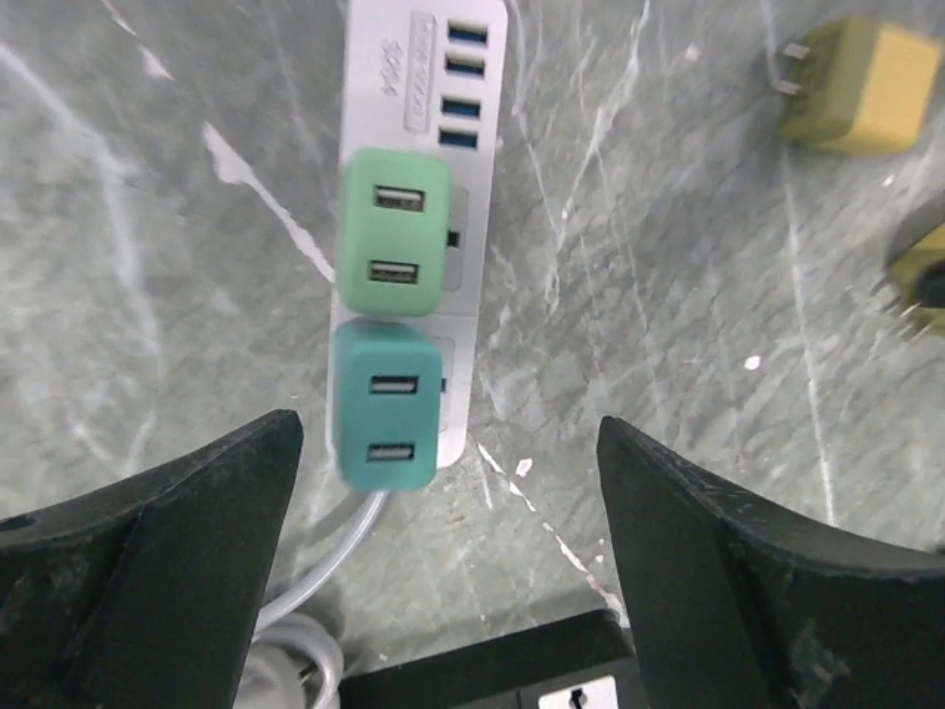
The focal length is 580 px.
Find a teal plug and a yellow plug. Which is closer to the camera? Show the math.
Teal plug: at (389, 368), depth: about 14.8 cm
Yellow plug: at (861, 73), depth: about 20.7 cm
Compare the depths: 14.8 < 20.7
Closer to the camera: teal plug
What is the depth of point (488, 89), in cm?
18.2
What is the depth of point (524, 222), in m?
0.224
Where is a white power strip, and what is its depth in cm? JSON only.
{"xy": [424, 59], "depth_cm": 17.7}
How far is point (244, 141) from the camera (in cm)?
20.0
